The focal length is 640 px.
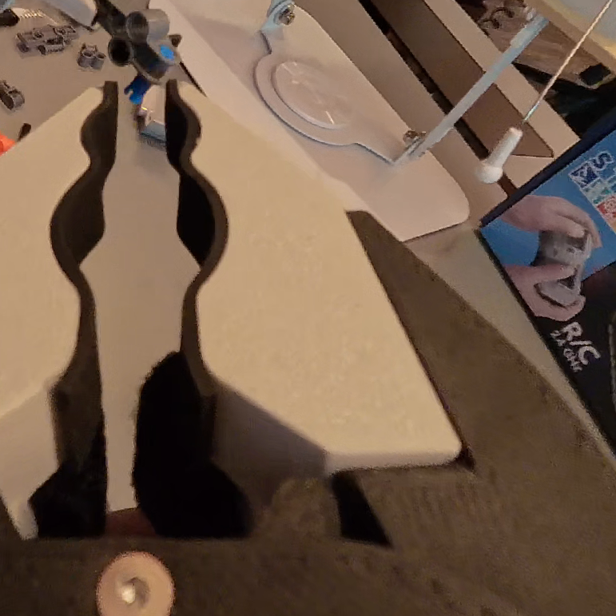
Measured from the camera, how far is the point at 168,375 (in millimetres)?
265

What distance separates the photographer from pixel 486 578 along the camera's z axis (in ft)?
0.219

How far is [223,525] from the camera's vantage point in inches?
9.66

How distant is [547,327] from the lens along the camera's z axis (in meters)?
0.432

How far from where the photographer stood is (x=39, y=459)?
72mm

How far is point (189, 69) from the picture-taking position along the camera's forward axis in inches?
15.00

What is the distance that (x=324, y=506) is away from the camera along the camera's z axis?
0.067 metres

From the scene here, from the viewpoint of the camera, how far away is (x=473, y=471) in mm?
74
